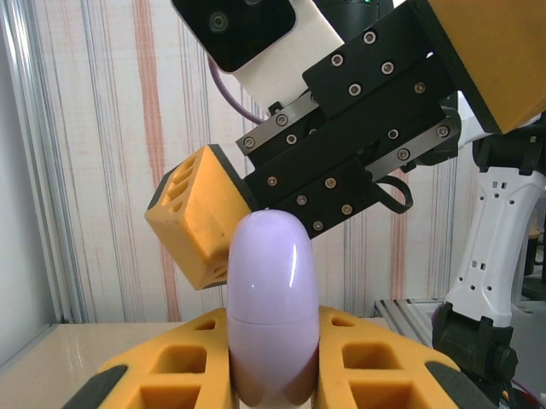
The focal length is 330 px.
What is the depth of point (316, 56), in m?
0.159
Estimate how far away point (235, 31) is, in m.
0.143
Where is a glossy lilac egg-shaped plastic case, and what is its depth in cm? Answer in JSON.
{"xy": [271, 307], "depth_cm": 6.5}
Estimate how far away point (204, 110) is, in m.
0.703
